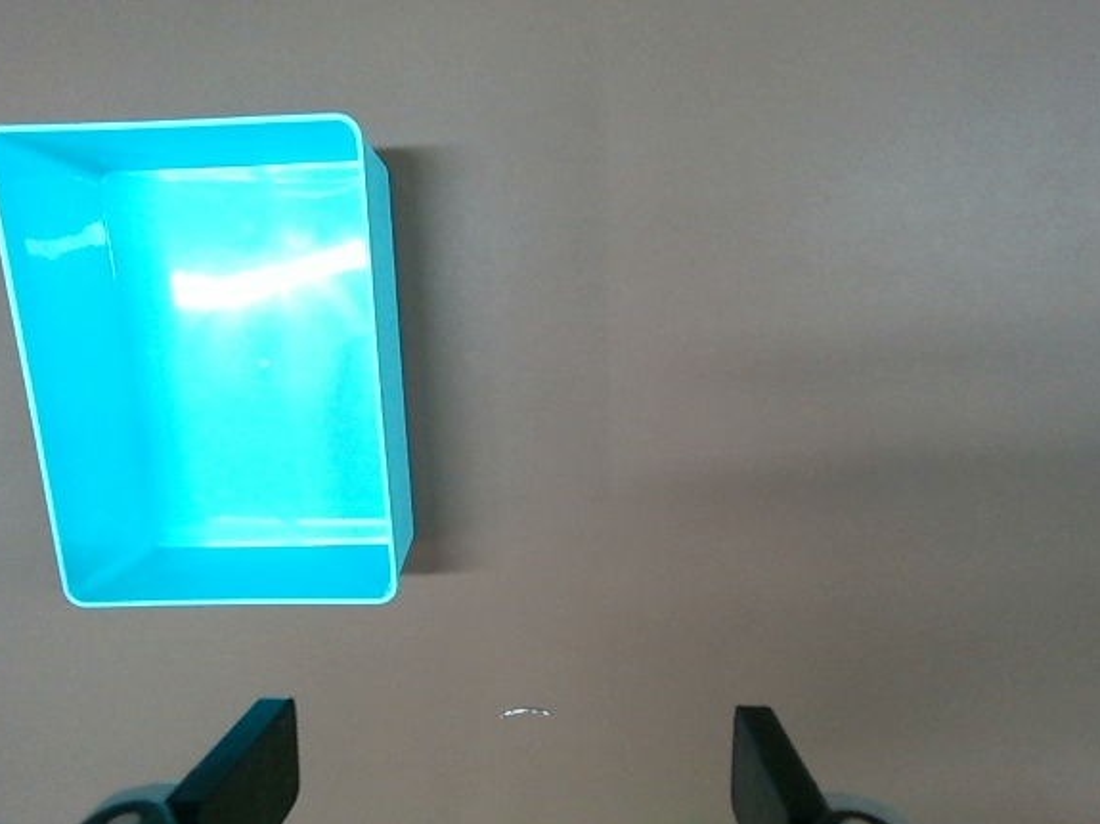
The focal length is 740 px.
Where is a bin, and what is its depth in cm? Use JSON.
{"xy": [391, 366], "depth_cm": 53.9}
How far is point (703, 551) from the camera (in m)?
0.615
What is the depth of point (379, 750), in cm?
66.3
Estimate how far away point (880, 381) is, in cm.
58.1
